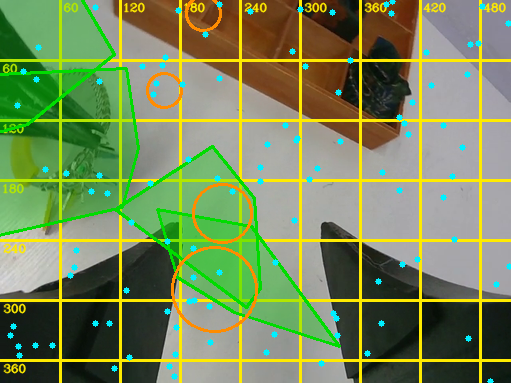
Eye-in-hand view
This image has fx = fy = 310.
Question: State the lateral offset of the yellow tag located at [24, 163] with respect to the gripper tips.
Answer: 18.5 cm left

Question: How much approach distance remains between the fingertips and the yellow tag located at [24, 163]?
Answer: 9.5 cm

